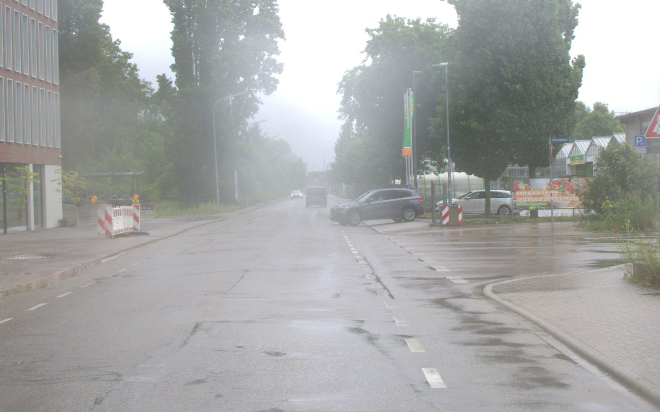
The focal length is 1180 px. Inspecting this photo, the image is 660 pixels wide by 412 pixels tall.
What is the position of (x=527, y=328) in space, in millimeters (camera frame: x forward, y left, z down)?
(13534, -2296, 1448)

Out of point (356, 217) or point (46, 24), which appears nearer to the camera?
point (356, 217)

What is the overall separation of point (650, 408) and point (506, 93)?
128 ft

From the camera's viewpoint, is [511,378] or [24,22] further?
[24,22]

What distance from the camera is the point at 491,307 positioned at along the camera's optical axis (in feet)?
52.0

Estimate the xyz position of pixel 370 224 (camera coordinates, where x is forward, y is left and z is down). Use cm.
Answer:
(5418, -198, 105)

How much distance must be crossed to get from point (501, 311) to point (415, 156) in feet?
179

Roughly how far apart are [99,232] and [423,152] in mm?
35367

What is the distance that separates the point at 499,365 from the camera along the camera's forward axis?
424 inches

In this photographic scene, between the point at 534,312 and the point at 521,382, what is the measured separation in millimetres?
5749

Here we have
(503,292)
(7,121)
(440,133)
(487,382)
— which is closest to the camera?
(487,382)

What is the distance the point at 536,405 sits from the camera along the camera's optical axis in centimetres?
862

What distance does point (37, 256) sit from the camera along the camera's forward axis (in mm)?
34948

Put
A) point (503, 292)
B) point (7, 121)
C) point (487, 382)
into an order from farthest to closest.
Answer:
1. point (7, 121)
2. point (503, 292)
3. point (487, 382)

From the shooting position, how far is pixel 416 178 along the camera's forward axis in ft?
227

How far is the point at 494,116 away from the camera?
47.4m

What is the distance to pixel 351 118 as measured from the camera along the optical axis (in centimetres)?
7293

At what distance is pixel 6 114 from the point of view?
5293cm

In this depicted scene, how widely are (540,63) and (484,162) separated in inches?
526

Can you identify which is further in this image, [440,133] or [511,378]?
[440,133]

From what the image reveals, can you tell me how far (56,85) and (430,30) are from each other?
23680mm

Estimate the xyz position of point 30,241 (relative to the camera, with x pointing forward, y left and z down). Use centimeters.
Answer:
(3949, 998, 133)

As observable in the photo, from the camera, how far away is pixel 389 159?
76210mm
